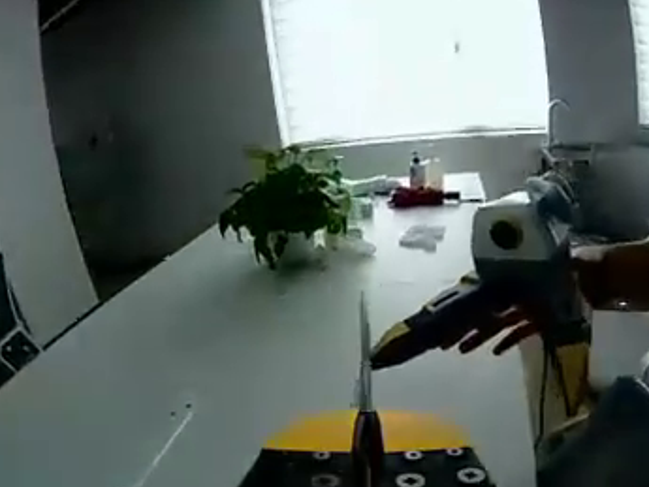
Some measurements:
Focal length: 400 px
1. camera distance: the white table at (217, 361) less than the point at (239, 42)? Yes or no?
yes
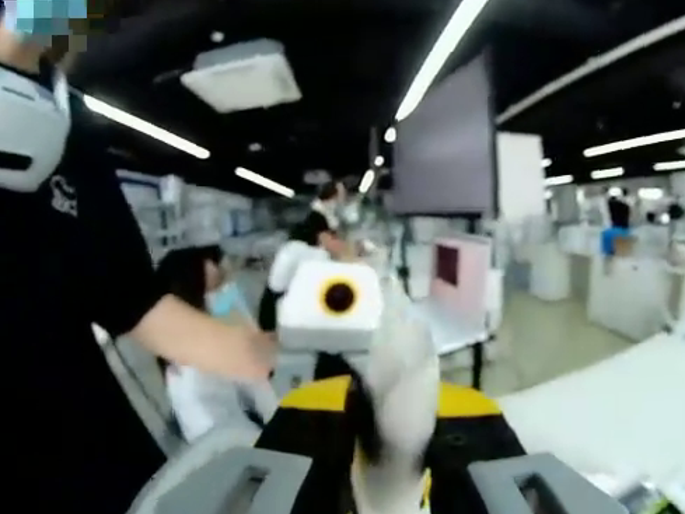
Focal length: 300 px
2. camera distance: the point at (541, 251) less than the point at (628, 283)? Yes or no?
no
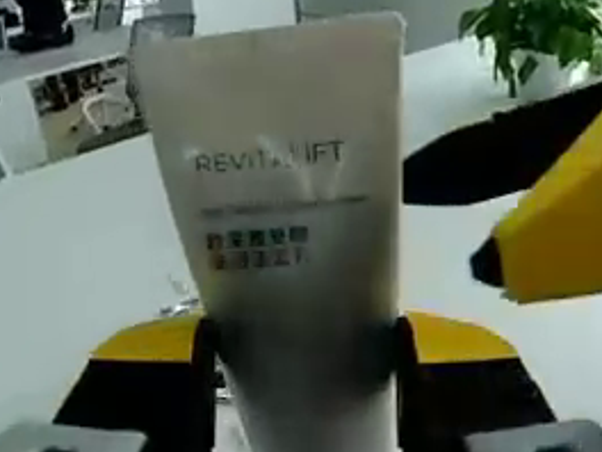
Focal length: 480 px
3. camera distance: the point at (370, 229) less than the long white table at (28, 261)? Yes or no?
yes
